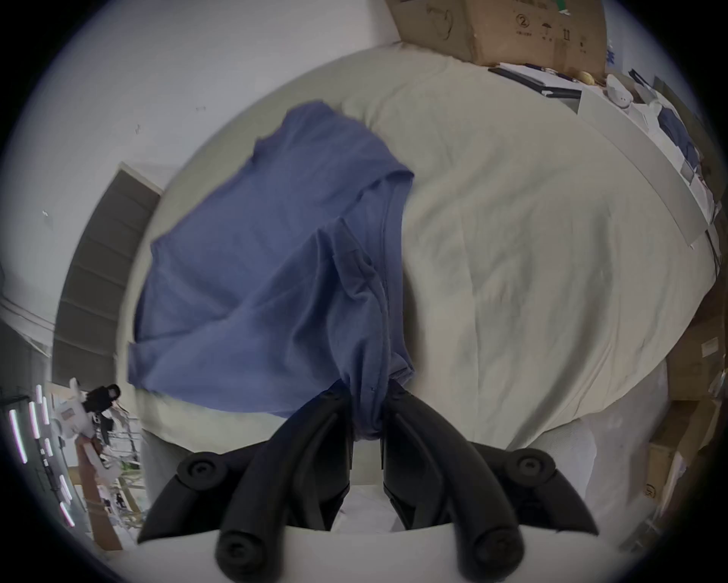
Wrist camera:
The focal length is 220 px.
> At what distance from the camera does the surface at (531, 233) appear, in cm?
Its depth is about 14 centimeters.
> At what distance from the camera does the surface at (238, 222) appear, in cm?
Its depth is about 27 centimeters.
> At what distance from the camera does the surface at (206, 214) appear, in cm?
Its depth is about 31 centimeters.
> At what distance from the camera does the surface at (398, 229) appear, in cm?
Its depth is about 18 centimeters.
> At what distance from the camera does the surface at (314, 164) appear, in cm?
Its depth is about 24 centimeters.
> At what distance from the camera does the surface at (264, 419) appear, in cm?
Its depth is about 17 centimeters.
